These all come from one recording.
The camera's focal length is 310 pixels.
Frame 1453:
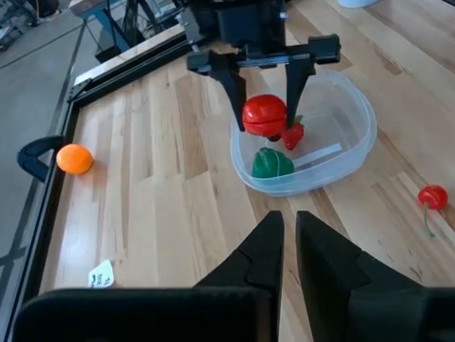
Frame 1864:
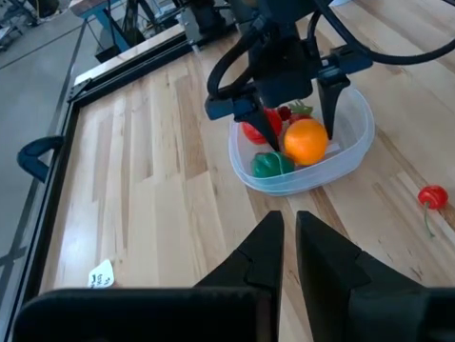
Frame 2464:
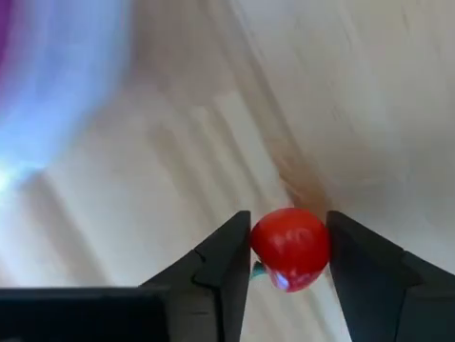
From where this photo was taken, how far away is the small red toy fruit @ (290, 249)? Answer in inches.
3.6in.
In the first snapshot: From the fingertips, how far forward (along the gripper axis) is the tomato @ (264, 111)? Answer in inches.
9.3in forward.
